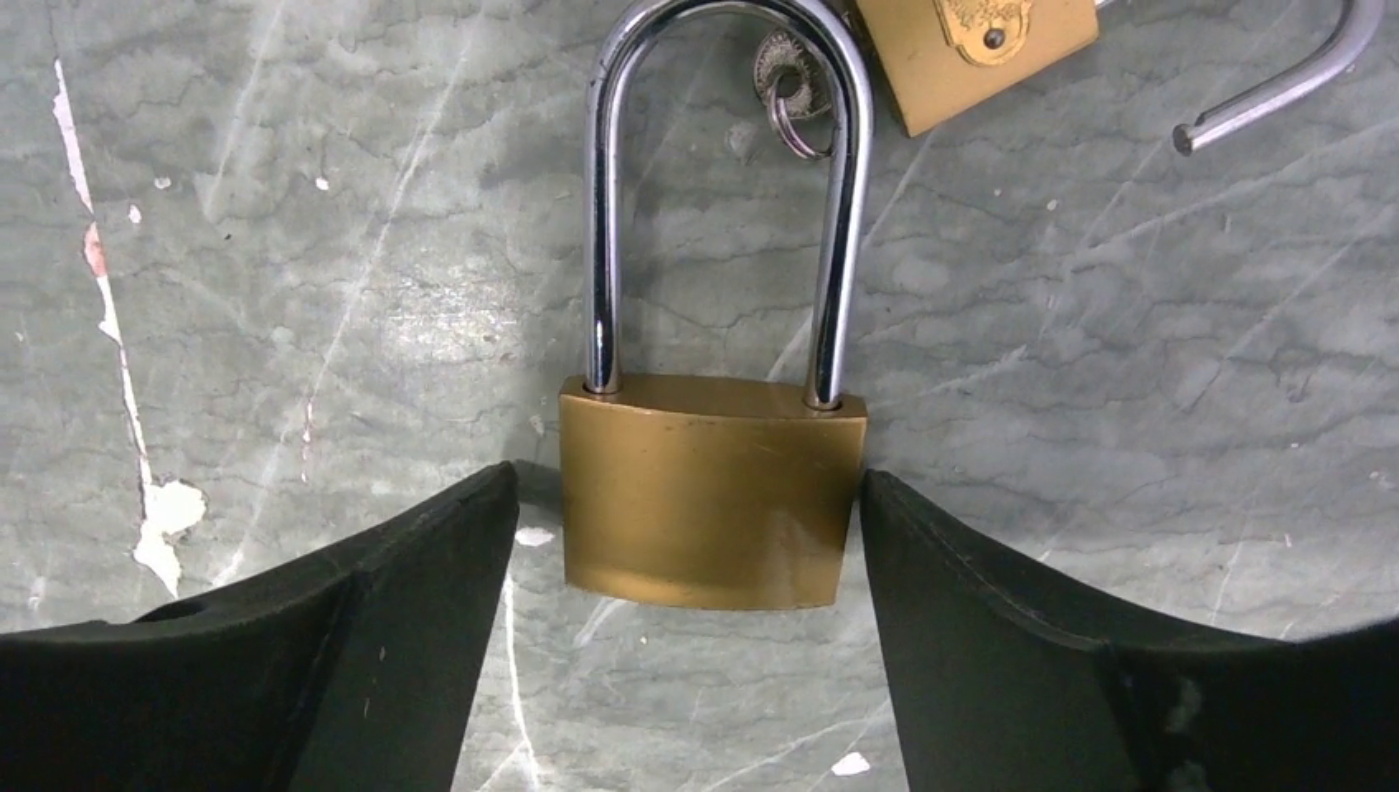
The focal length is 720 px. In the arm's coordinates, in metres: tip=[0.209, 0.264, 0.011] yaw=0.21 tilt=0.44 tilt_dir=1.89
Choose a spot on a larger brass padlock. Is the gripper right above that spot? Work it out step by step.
Larger brass padlock: at (711, 495)
Going straight down, the gripper lands at: (684, 482)
Error right in the image ≈ 0.006 m
Error up in the image ≈ 0.006 m
Image right, in the arm's axes = (cos(yaw), sin(yaw)) = (cos(0.21), sin(0.21)) = (0.978, 0.208)
Image up, in the arm's axes = (-sin(yaw), cos(yaw)) = (-0.208, 0.978)
Move = error right · image right + error up · image up = 0.006 · (0.978, 0.208) + 0.006 · (-0.208, 0.978) = (0.005, 0.007) m
Target = tip + move = (0.209, 0.264) + (0.005, 0.007) = (0.214, 0.271) m
Length of the move = √(0.005² + 0.007²) = 0.009 m
Lined up (within 0.02 m)? 0.009 < 0.02, so yes
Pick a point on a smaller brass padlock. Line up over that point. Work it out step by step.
Smaller brass padlock: at (974, 51)
Going straight down, the gripper lands at: (684, 482)
Error right in the image ≈ 0.046 m
Error up in the image ≈ 0.080 m
Image right, in the arm's axes = (cos(yaw), sin(yaw)) = (cos(0.21), sin(0.21)) = (0.978, 0.208)
Image up, in the arm's axes = (-sin(yaw), cos(yaw)) = (-0.208, 0.978)
Move = error right · image right + error up · image up = 0.046 · (0.978, 0.208) + 0.080 · (-0.208, 0.978) = (0.028, 0.088) m
Target = tip + move = (0.209, 0.264) + (0.028, 0.088) = (0.237, 0.352) m
Length of the move = √(0.028² + 0.088²) = 0.092 m
Lined up already (within 0.02 m)? 0.092 ≥ 0.02, so no
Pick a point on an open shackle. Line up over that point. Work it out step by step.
Open shackle: at (1271, 91)
Going straight down, the gripper lands at: (684, 482)
Error right in the image ≈ 0.099 m
Error up in the image ≈ 0.075 m
Image right, in the arm's axes = (cos(yaw), sin(yaw)) = (cos(0.21), sin(0.21)) = (0.978, 0.208)
Image up, in the arm's axes = (-sin(yaw), cos(yaw)) = (-0.208, 0.978)
Move = error right · image right + error up · image up = 0.099 · (0.978, 0.208) + 0.075 · (-0.208, 0.978) = (0.081, 0.094) m
Target = tip + move = (0.209, 0.264) + (0.081, 0.094) = (0.290, 0.358) m
Length of the move = √(0.081² + 0.094²) = 0.124 m
Lined up already (within 0.02 m)? 0.124 ≥ 0.02, so no
